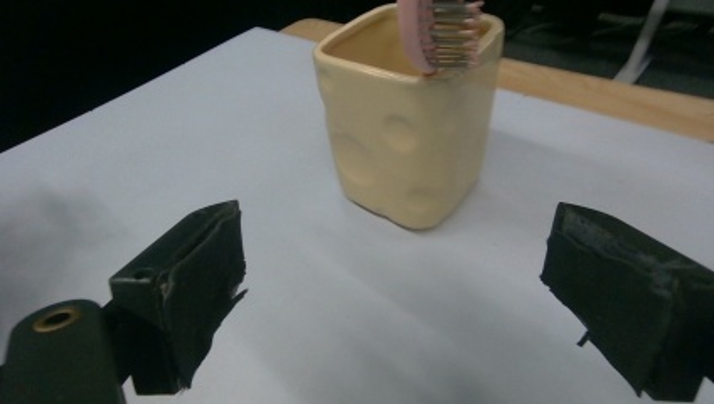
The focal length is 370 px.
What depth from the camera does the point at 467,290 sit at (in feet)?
0.682

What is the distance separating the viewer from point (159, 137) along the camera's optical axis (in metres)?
0.362

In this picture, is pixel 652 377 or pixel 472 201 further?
pixel 472 201

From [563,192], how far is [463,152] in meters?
0.093

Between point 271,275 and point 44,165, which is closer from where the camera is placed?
point 271,275

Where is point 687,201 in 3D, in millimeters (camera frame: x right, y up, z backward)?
(210, 0, -230)

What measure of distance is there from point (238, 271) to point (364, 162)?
0.137m

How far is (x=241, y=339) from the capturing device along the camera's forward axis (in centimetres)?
20.5

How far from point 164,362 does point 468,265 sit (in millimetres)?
186

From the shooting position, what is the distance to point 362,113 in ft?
0.615

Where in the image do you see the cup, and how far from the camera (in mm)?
(411, 143), 182 mm

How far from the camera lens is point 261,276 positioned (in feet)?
0.760

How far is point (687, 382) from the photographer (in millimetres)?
64

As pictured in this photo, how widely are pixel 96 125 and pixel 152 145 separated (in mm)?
98

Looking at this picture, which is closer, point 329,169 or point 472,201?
point 472,201

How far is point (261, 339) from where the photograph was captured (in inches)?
8.02

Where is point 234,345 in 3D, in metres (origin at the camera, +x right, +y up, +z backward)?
(-0.067, -0.080, -0.203)

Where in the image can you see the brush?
[438,31]

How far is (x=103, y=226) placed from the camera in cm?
28.4
